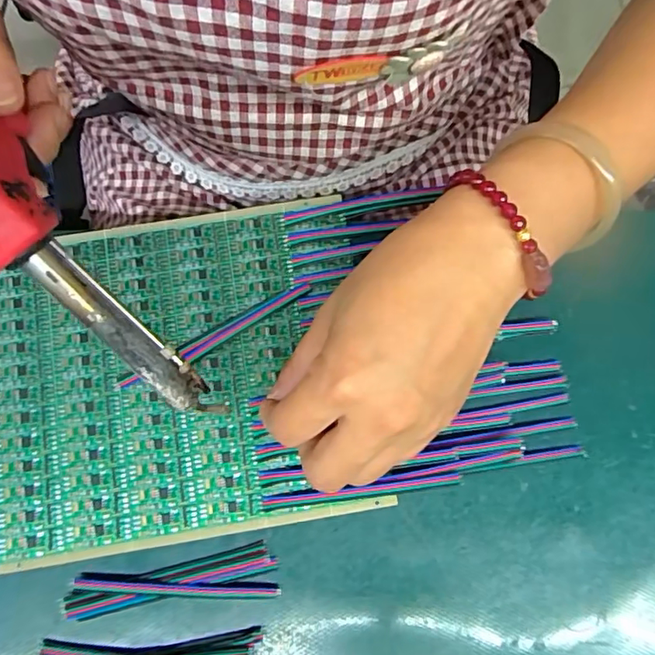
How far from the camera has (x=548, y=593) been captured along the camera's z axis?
24.5cm

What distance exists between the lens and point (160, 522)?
24.8 centimetres

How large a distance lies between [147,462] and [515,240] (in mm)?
201

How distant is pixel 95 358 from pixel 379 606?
0.616 feet

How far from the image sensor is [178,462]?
0.835ft

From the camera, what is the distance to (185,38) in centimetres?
20.3

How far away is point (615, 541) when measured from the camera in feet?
0.819

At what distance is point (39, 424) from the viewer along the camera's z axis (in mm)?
257

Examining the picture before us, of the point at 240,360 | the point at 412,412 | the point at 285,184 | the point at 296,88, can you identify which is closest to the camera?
the point at 412,412

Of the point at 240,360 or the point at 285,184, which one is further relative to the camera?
the point at 285,184

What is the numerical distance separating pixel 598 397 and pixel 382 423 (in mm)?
141

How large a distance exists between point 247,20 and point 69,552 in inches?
9.82

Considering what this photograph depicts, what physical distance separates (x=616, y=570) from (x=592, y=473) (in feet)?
0.151

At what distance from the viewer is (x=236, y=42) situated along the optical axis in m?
0.203

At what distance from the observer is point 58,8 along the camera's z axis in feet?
0.660

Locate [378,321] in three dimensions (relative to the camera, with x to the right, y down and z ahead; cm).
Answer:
(1.9, -0.2, 18.9)

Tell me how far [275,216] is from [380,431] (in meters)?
0.141

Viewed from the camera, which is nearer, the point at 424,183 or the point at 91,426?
the point at 91,426

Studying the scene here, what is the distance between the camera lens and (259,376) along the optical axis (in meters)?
0.263

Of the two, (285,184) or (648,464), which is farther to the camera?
(285,184)

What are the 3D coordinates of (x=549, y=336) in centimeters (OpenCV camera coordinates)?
(11.7, 0.5, 26.8)

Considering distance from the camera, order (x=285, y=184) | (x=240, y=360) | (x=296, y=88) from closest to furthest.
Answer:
(x=296, y=88) < (x=240, y=360) < (x=285, y=184)

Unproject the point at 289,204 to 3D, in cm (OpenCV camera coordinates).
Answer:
(-2.1, -6.8, 28.0)
